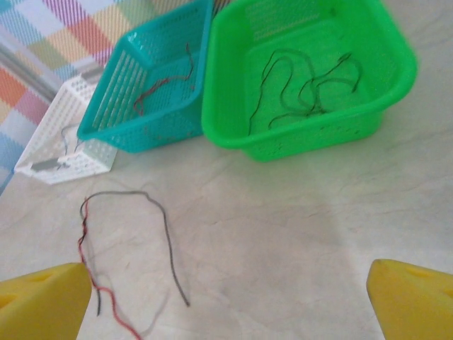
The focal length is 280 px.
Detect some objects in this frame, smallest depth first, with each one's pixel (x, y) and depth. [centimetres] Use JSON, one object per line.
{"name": "black wire", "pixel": [315, 82], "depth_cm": 47.2}
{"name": "green plastic basket", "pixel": [283, 78], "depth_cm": 51.0}
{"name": "teal plastic basket", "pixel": [148, 93], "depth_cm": 67.5}
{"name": "white plastic basket", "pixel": [54, 154], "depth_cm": 67.6}
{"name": "red wire", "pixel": [160, 83], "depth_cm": 68.0}

